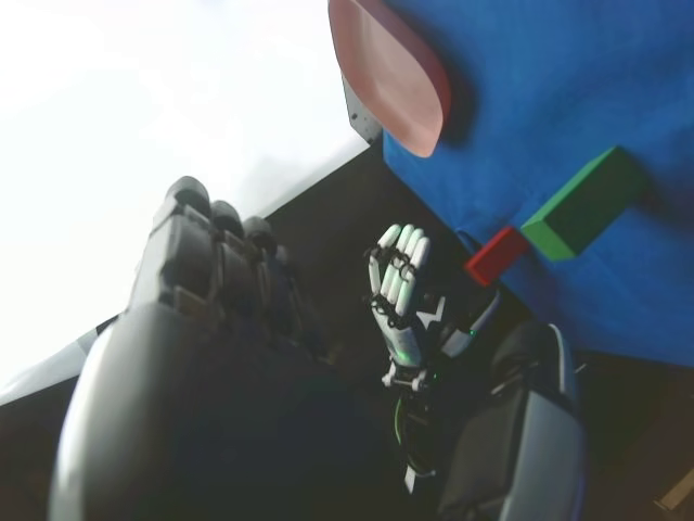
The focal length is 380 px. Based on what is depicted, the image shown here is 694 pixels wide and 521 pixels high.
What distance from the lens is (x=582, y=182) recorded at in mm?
179

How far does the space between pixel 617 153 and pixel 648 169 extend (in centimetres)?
1.8

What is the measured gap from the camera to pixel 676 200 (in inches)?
7.25

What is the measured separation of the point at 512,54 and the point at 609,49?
5.4cm

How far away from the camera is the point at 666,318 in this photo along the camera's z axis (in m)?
0.26

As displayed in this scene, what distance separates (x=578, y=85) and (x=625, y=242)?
0.11 m

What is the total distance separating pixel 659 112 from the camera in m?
0.16

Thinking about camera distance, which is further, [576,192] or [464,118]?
[464,118]

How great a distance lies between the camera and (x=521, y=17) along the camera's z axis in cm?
17.7

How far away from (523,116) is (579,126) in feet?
0.13

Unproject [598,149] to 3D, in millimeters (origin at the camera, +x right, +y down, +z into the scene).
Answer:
(132, -80, 198)

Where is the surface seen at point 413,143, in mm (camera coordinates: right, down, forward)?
(52, -137, 339)

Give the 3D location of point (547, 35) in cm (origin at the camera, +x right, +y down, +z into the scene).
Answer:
(9.2, -12.4, 17.2)

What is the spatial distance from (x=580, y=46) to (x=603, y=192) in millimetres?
67

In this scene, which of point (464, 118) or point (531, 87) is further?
point (464, 118)

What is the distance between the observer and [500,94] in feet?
0.75

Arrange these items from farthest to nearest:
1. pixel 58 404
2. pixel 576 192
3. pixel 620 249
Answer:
pixel 58 404, pixel 620 249, pixel 576 192

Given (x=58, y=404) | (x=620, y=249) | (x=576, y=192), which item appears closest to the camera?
(x=576, y=192)

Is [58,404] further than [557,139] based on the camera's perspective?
Yes

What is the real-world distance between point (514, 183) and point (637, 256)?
0.333 ft

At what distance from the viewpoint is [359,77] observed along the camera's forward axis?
34.0cm

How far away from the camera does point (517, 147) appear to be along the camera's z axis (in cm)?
25.2

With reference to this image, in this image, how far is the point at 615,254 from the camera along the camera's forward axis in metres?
0.26
